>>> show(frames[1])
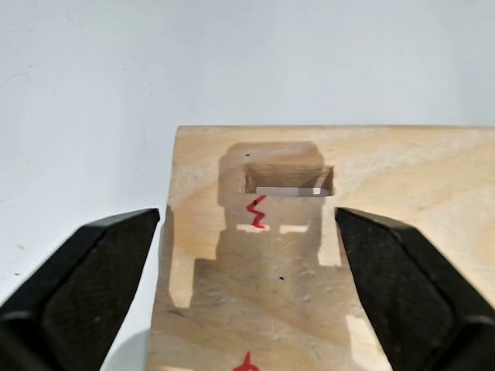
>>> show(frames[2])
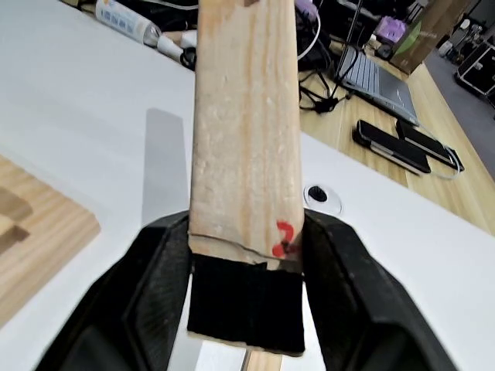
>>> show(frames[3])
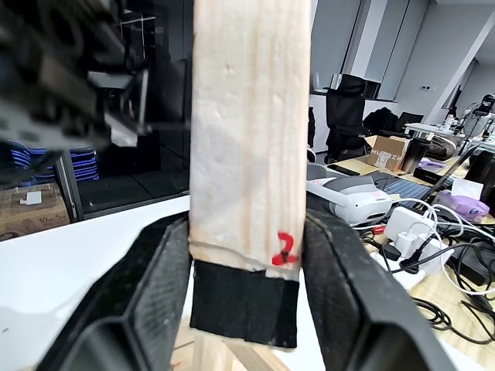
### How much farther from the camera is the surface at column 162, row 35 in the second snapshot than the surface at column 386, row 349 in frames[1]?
30.5 cm

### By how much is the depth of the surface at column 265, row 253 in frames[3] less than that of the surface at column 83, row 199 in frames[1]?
5.1 cm

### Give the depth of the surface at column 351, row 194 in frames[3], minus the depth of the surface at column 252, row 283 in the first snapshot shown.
47.0 cm

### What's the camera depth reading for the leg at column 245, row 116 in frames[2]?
9.0 cm

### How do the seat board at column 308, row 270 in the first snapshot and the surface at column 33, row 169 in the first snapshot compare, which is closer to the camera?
the seat board at column 308, row 270 in the first snapshot

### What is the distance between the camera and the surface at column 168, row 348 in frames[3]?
6.9 cm

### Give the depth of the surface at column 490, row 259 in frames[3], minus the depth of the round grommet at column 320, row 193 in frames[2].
23.5 cm

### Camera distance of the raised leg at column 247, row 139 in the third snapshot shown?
8.1 cm

